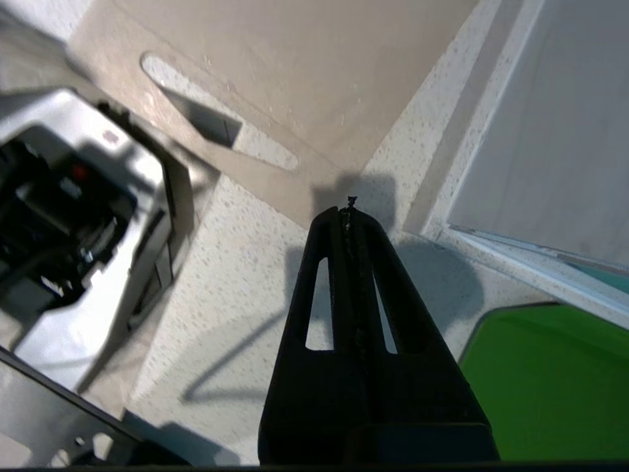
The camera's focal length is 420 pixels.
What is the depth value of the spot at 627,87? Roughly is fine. About 0.23 m from the camera.
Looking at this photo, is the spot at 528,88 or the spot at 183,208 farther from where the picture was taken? The spot at 183,208 is the more distant one.
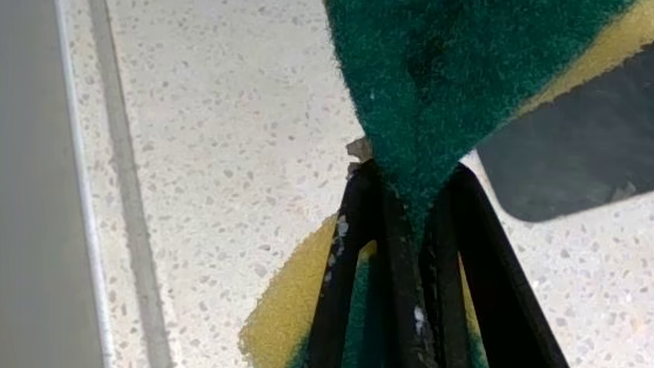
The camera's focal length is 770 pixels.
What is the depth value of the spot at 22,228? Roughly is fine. About 0.23 m from the camera.
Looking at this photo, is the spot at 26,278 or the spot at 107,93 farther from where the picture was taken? The spot at 107,93 is the more distant one.
